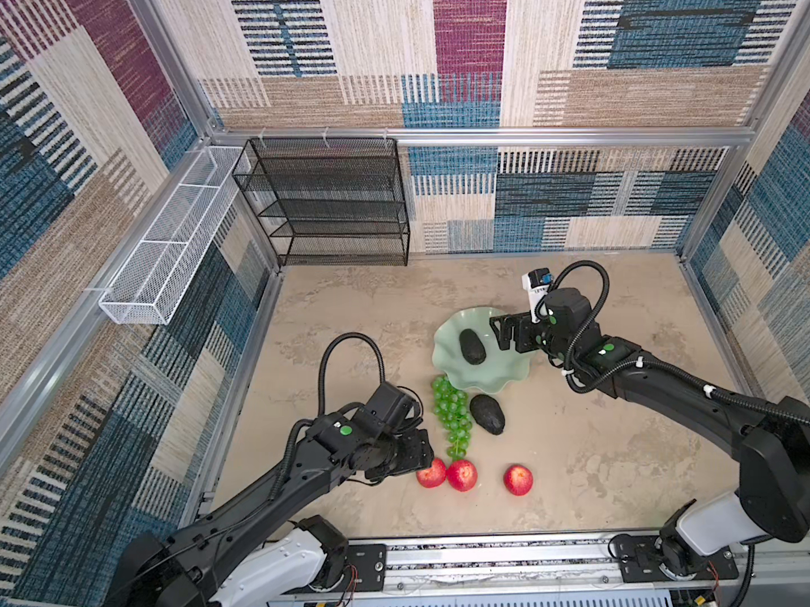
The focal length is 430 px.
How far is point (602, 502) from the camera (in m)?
0.818
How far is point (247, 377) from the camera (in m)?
1.020
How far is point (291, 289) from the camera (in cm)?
117.6
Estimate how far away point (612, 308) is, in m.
1.128
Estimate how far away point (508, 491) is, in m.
0.813
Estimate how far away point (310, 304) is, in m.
1.133
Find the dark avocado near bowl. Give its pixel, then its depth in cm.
(486, 410), 88.5 cm
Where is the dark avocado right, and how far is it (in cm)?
(473, 350), 98.6 cm
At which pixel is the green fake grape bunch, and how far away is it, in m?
(453, 403), 0.892 m
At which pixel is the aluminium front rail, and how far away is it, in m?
(524, 577), 0.741 m
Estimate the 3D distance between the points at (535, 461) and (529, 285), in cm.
36.8
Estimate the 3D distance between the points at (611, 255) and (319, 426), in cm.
96.4
